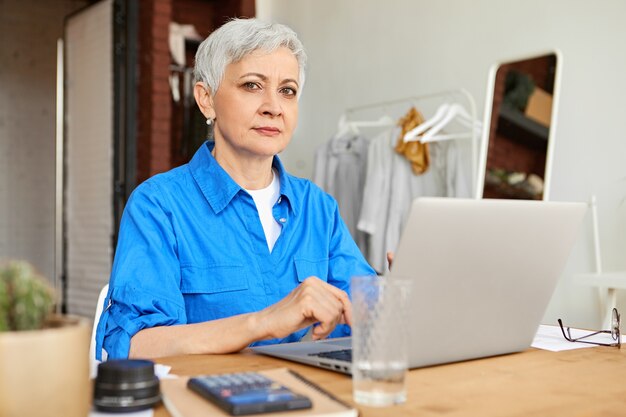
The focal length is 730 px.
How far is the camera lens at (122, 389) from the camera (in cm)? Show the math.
Endpoints: (93, 386), (160, 386)
True size ≈ 7.2 cm
Apparent size = 160 − 93 = 67 px
Distance from the camera = focal length × true size ÷ apparent size = 730 × 7.2 ÷ 67 = 78.4 cm
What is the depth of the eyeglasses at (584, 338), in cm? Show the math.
Endpoints: (561, 333), (620, 322)
True size ≈ 11.4 cm
Apparent size = √((620 − 561)² + (333 − 322)²) = 60 px
Distance from the camera = focal length × true size ÷ apparent size = 730 × 11.4 ÷ 60 = 138.7 cm
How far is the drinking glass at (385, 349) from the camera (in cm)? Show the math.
Endpoints: (380, 276), (380, 406)
True size ≈ 15.2 cm
Apparent size = 406 − 276 = 130 px
Distance from the camera = focal length × true size ÷ apparent size = 730 × 15.2 ÷ 130 = 85.4 cm
